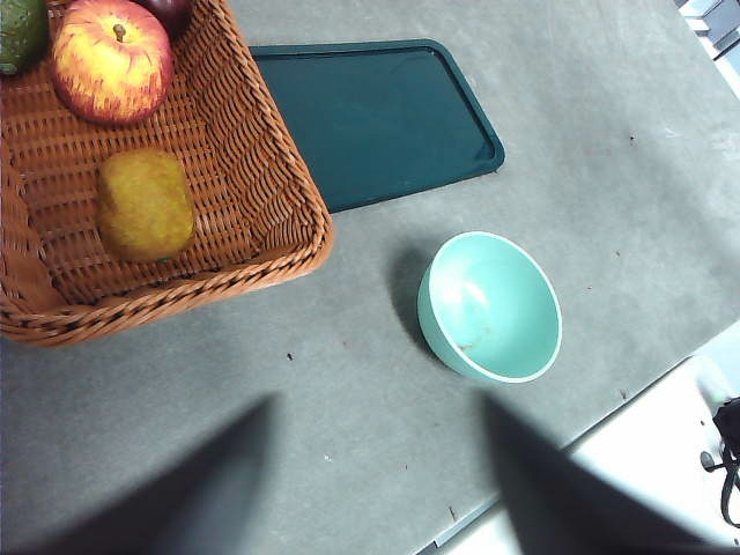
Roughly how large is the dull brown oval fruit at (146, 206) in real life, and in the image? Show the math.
Actual span ≈ 6.8 cm
Edges: (146, 148), (146, 261)
Span in pixels = 261 − 148 = 113 px
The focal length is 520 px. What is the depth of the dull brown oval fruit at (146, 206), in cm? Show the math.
Distance = focal length × actual span ÷ span in pixels = 520 × 6.8 ÷ 113 = 31.3 cm
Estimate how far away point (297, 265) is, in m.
0.323
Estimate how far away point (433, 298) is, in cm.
37.5
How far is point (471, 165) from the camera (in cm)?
51.8
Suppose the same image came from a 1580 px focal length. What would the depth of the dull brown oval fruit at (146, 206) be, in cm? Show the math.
Distance = focal length × actual span ÷ span in pixels = 1580 × 6.8 ÷ 113 = 95.1 cm
